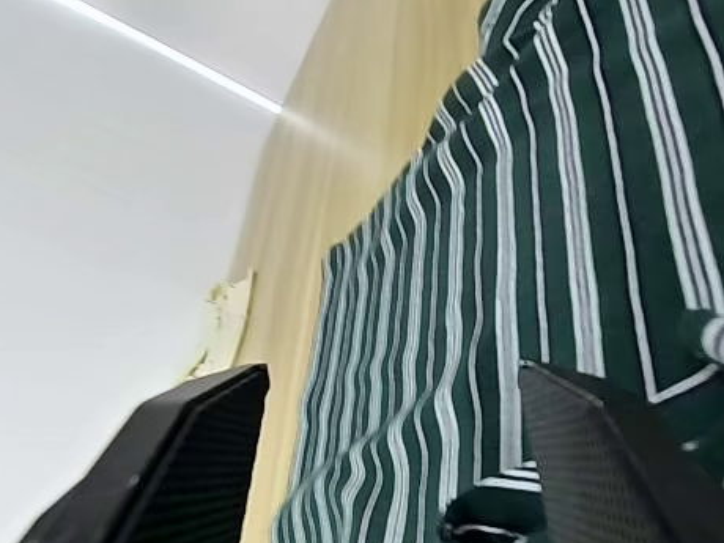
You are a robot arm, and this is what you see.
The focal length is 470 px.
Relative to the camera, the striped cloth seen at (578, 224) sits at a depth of 173 millimeters.
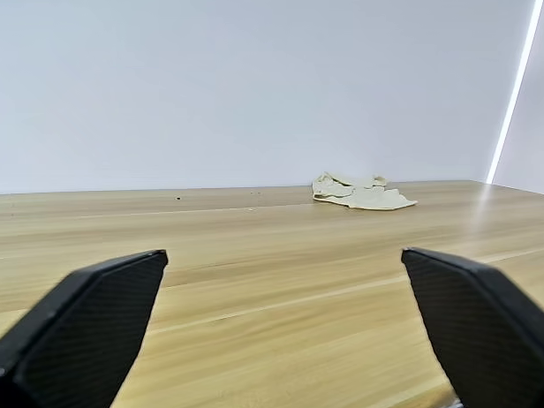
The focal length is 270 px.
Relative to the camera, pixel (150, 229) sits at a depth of 398 millimeters.
